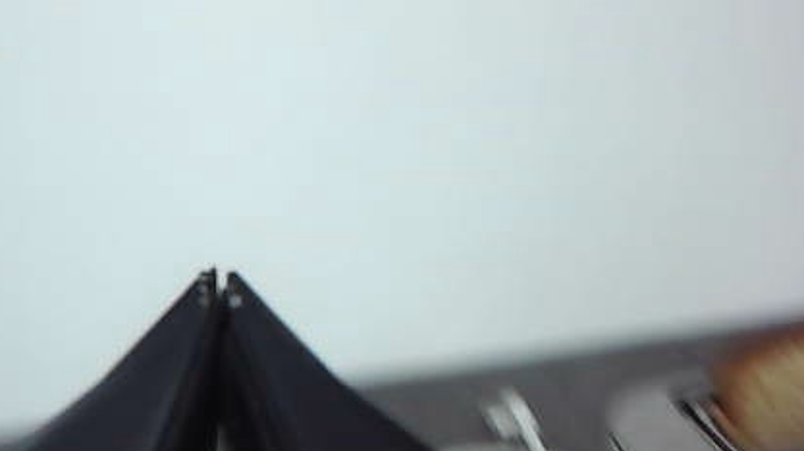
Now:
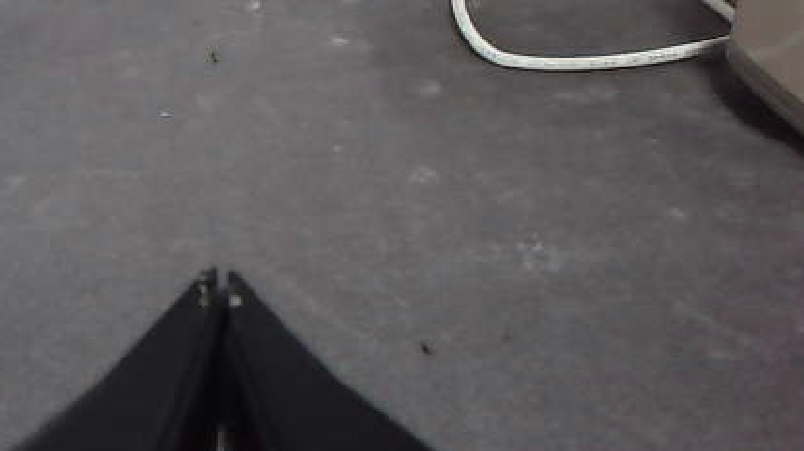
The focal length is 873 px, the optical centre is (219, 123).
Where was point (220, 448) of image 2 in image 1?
on the gripper
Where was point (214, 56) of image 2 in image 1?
out of view
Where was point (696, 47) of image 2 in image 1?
out of view
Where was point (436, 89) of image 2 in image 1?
out of view
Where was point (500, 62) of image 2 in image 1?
out of view
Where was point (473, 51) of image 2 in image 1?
out of view
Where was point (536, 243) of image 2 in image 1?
out of view
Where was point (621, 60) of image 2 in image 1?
out of view
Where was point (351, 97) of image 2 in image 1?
out of view
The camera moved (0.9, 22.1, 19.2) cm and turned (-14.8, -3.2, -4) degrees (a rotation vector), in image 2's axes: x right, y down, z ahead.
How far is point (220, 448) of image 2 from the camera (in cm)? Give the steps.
In image 1: it moves with the camera, so can't triangulate
Estimated depth ≈ 12.4 cm
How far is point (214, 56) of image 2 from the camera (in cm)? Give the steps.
In image 1: out of view, so can't triangulate
Estimated depth ≈ 53.1 cm
